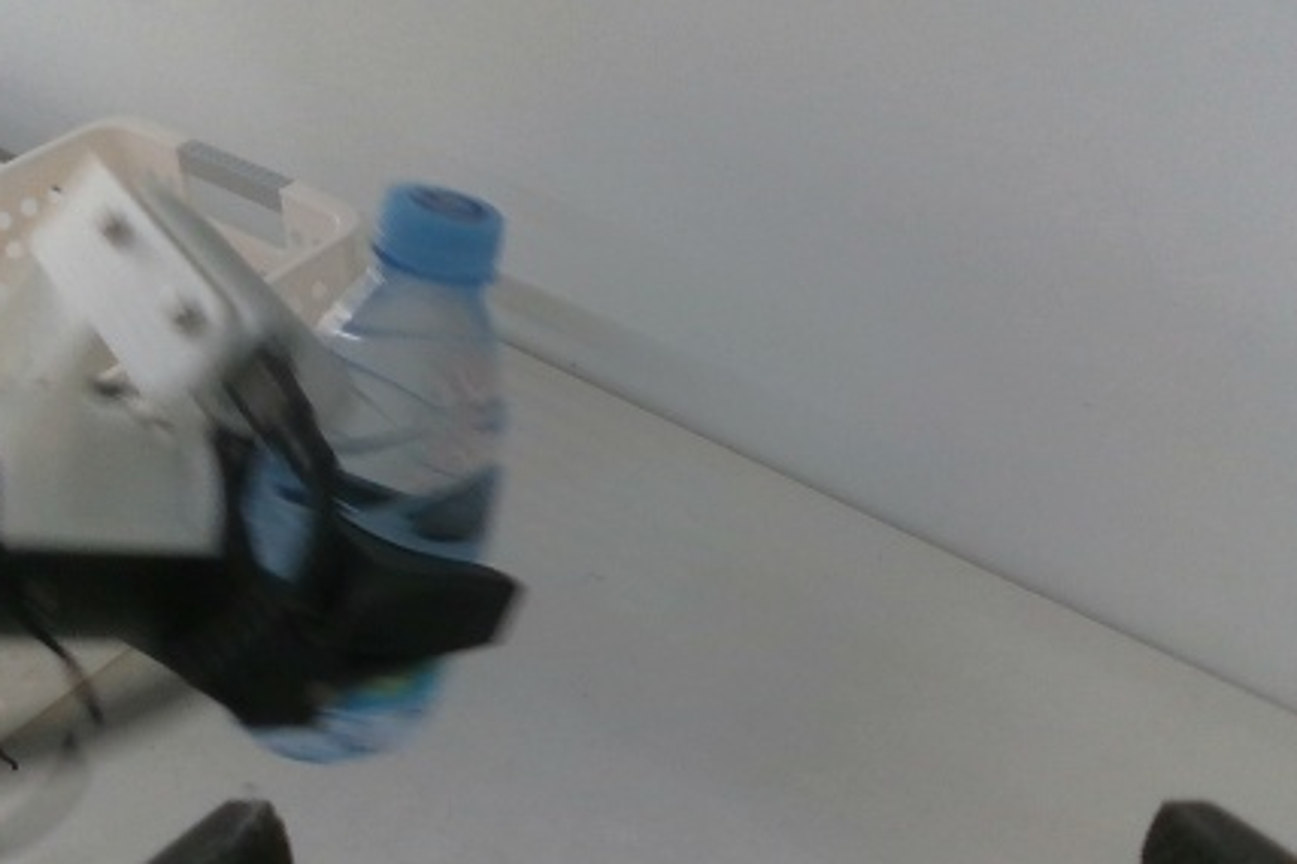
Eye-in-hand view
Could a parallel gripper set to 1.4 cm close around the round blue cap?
No.
